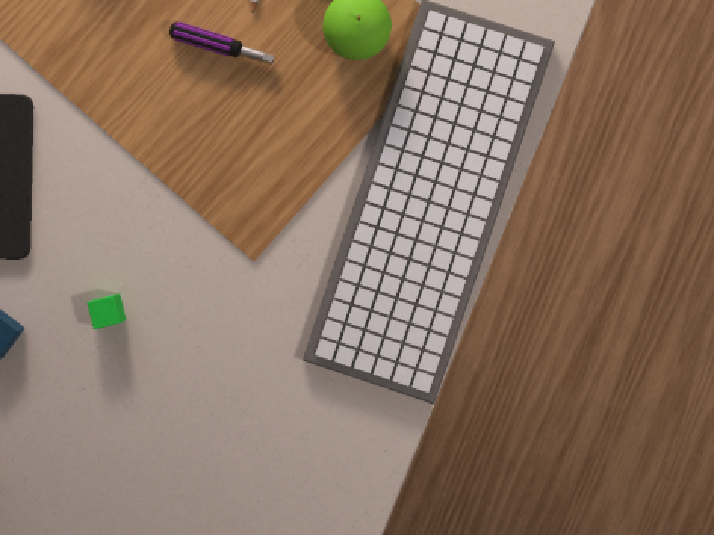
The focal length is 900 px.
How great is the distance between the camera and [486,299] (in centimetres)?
156.0

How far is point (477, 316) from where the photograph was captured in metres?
1.561

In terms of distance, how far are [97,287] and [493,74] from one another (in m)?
0.426

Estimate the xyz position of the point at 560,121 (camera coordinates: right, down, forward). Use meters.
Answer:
(0.345, -0.248, 1.547)

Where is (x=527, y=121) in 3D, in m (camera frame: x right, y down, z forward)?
(0.158, -0.136, 0.846)

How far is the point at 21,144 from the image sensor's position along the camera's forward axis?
82.9 centimetres

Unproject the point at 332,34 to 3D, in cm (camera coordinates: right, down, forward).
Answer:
(-2.2, -20.9, 79.7)

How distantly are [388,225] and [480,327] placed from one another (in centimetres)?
75.5

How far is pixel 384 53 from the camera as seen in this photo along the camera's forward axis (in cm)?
84.7

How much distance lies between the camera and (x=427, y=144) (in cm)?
84.3

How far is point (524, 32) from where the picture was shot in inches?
33.12

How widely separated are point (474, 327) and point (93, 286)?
0.848m

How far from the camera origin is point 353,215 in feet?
2.767

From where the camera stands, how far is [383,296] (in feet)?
2.778

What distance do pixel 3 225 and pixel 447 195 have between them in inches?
16.56

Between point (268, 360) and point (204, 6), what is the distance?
343 mm

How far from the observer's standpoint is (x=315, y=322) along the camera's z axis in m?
0.850
